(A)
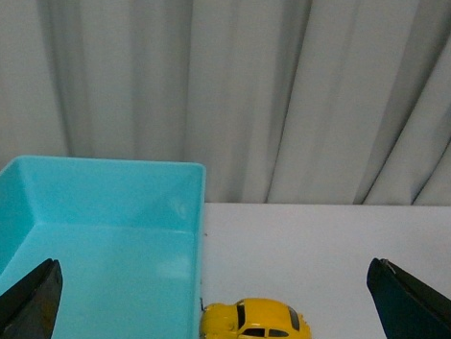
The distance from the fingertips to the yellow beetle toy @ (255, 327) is 27.5cm.
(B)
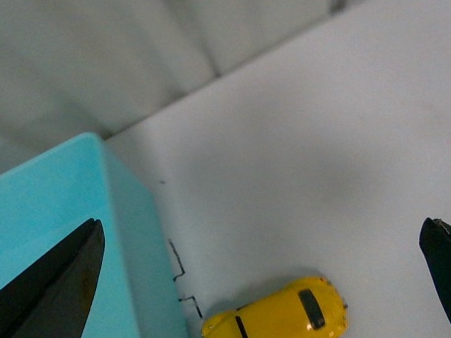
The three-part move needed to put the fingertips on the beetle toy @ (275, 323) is 2.7cm right, 16.7cm down and 8.7cm forward.
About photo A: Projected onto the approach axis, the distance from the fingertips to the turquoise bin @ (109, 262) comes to 27.5cm.
